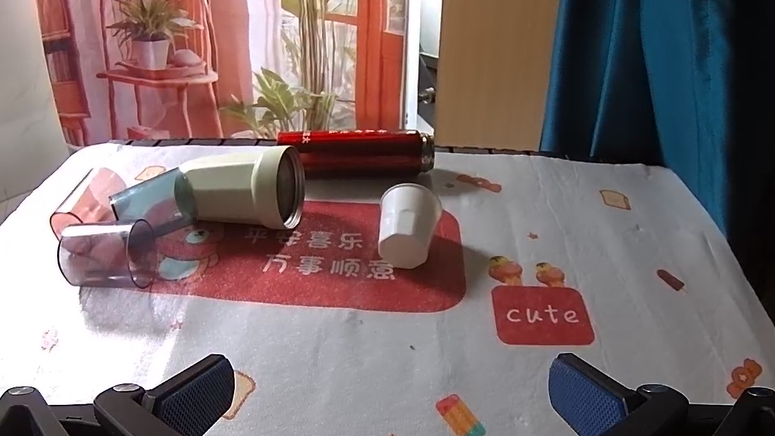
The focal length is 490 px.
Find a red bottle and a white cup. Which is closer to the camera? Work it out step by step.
Red bottle: at (329, 151), depth ≈ 58.4 cm
White cup: at (412, 209), depth ≈ 46.8 cm
Depths: 46.8 < 58.4
Closer: white cup
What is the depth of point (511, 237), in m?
0.53
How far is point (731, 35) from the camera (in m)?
0.41
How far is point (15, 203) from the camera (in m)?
1.45
